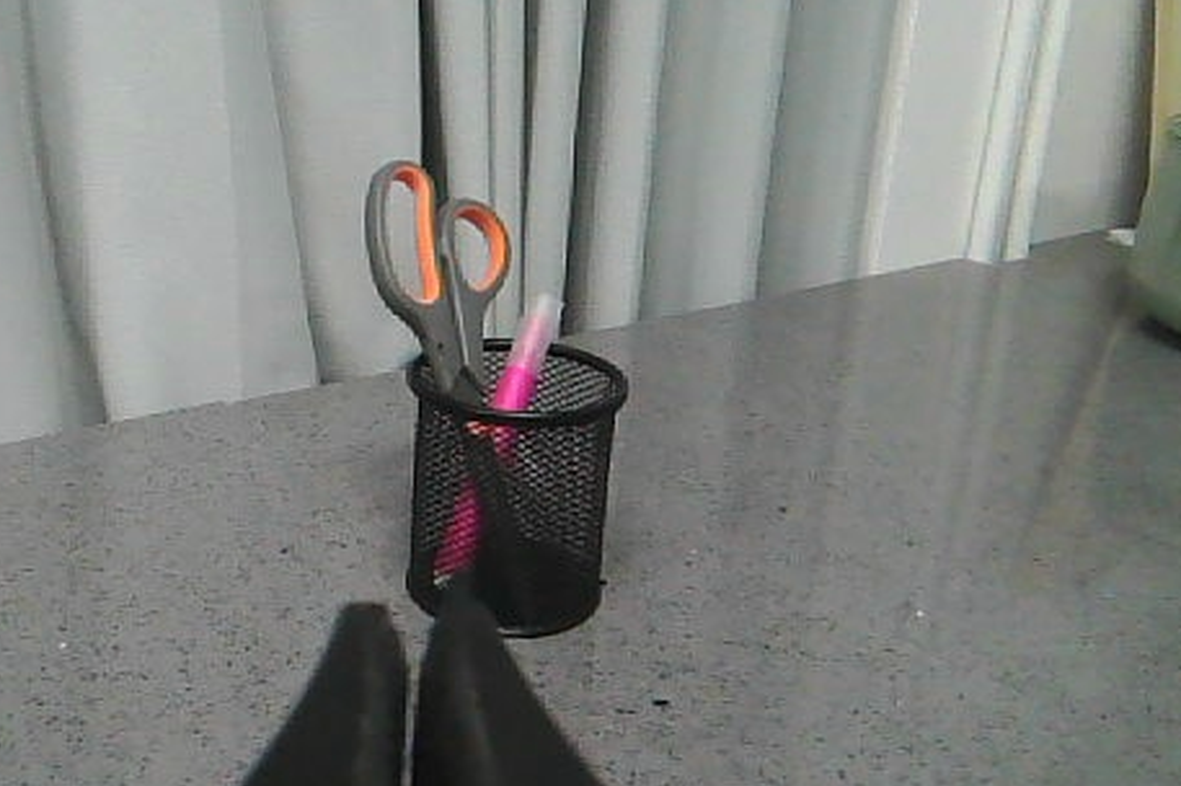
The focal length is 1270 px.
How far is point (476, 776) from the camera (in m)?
0.083
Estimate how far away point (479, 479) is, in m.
0.479
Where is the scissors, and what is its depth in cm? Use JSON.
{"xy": [445, 316], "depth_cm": 51.1}
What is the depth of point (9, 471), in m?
0.624
